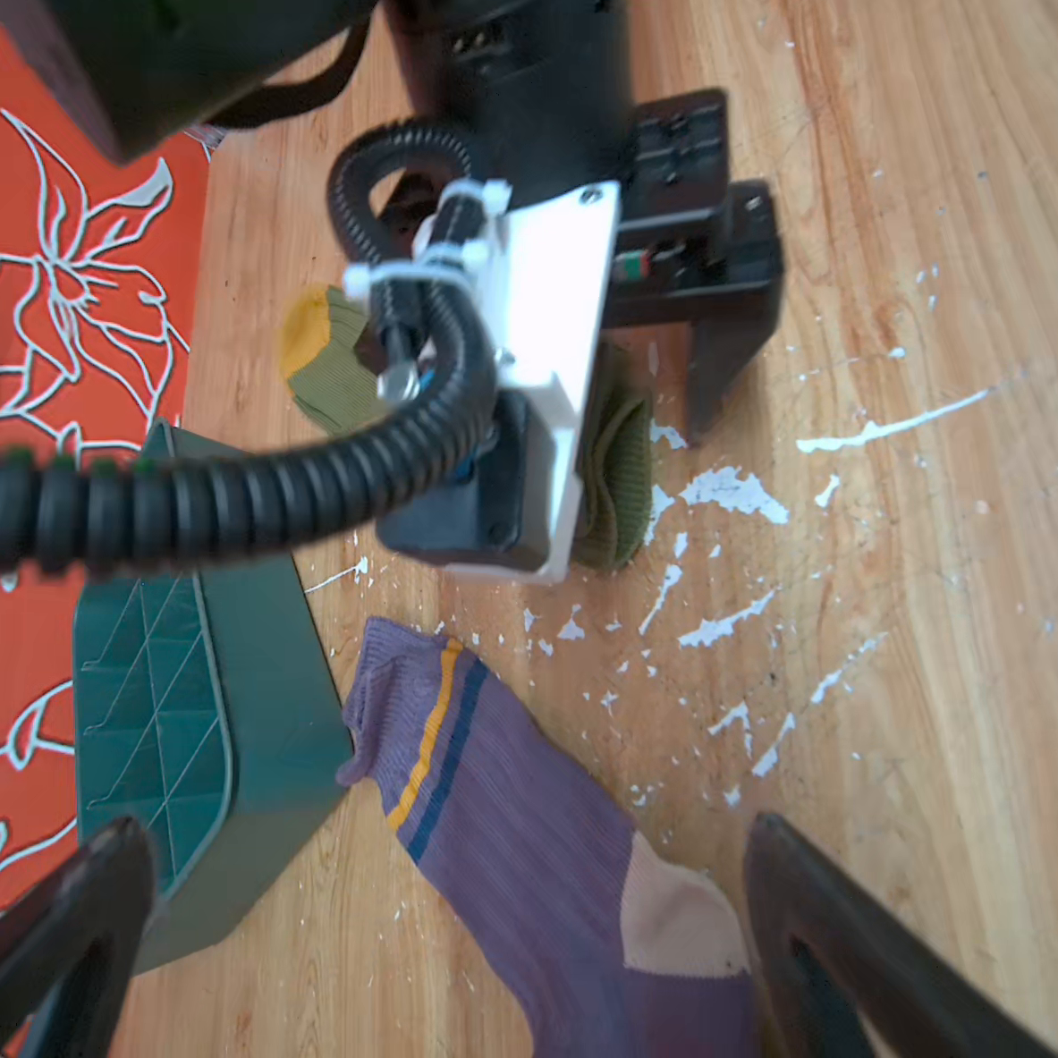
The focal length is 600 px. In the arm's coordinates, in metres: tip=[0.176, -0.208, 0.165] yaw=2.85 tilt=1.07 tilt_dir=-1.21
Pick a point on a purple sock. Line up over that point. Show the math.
Purple sock: pixel (609, 936)
Going straight down, the gripper lands at: (791, 772)
Gap right in the image ≈ -0.064 m
Gap up in the image ≈ -0.054 m
Image right, in the arm's axes = (cos(yaw), sin(yaw)) = (cos(2.85), sin(2.85)) = (-0.958, 0.287)
Image up, in the arm's axes = (-sin(yaw), cos(yaw)) = (-0.287, -0.958)
Move = gap right · image right + gap up · image up = -0.064 · (-0.958, 0.287) + (-0.054) · (-0.287, -0.958) = (0.077, 0.033) m
Goal = tip + move = (0.176, -0.208) + (0.077, 0.033) = (0.253, -0.175) m
Length of the move = √(0.077² + 0.033²) = 0.084 m
Already lined up (within 0.02 m)? 0.084 ≥ 0.02, so no
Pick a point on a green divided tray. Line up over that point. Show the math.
Green divided tray: pixel (156, 683)
Going straight down, the gripper lands at: (791, 772)
Gap right in the image ≈ -0.388 m
Gap up in the image ≈ 0.036 m
Image right, in the arm's axes = (cos(yaw), sin(yaw)) = (cos(2.85), sin(2.85)) = (-0.958, 0.287)
Image up, in the arm's axes = (-sin(yaw), cos(yaw)) = (-0.287, -0.958)
Move = gap right · image right + gap up · image up = -0.388 · (-0.958, 0.287) + 0.036 · (-0.287, -0.958) = (0.361, -0.146) m
Goal = tip + move = (0.176, -0.208) + (0.361, -0.146) = (0.537, -0.354) m
Length of the move = √(0.361² + (-0.146)²) = 0.389 m
Already lined up (within 0.02 m)? 0.389 ≥ 0.02, so no
